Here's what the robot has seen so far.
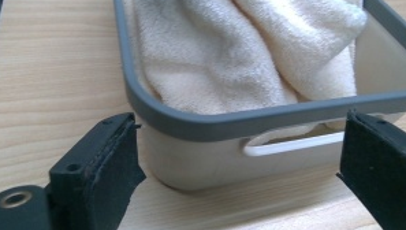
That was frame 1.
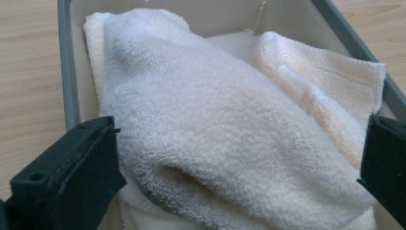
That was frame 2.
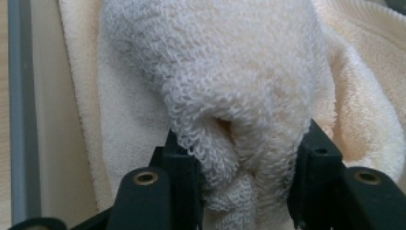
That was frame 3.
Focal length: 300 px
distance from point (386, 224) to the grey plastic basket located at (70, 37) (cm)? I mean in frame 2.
23.2 centimetres or so.
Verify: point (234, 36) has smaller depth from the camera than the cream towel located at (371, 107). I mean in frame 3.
Yep
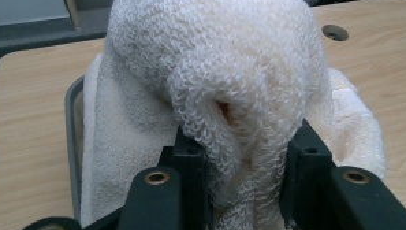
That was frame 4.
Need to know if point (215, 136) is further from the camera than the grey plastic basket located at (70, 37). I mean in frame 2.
Nope
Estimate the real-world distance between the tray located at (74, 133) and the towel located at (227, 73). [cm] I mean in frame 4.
My estimate is 22.3 centimetres.
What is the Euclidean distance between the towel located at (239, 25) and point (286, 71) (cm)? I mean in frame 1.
Straight line: 4.3 centimetres.
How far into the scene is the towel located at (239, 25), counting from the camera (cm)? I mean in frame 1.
It's roughly 15.9 centimetres from the lens.
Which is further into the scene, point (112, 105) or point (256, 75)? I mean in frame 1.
Probably point (112, 105).
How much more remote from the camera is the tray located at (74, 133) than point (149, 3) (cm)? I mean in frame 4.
Roughly 17.7 centimetres farther from the camera.
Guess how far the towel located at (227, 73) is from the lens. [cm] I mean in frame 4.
It's about 7.5 centimetres away.
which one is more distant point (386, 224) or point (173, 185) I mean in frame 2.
Point (386, 224), by depth.
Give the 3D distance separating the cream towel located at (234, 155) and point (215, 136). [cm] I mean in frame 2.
Estimated: 1.1 centimetres.
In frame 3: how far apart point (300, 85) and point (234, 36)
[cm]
About 2.2 centimetres apart.
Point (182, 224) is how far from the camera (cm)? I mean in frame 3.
It's roughly 7.8 centimetres from the lens.
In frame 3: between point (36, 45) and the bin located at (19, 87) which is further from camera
Point (36, 45), it's more distant.
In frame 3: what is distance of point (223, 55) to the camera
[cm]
It's about 7.6 centimetres away.
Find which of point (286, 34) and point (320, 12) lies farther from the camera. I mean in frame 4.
It's point (320, 12).
